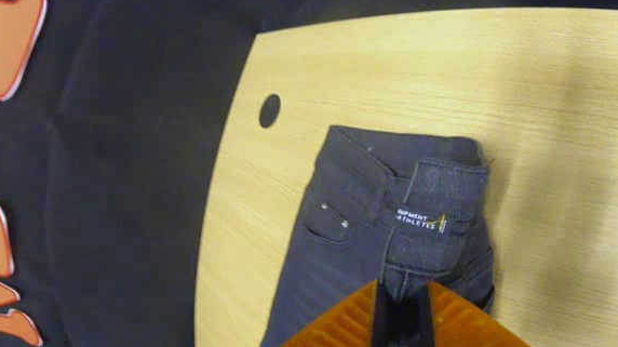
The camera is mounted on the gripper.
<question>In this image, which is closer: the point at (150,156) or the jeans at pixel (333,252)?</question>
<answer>the jeans at pixel (333,252)</answer>
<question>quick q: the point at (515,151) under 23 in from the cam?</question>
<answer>yep</answer>
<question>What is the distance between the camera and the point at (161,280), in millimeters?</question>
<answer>574 mm</answer>
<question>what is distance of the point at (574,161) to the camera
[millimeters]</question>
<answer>200 mm</answer>
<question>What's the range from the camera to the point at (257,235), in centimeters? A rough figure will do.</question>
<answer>48 cm</answer>
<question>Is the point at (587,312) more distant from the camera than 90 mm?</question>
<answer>yep</answer>
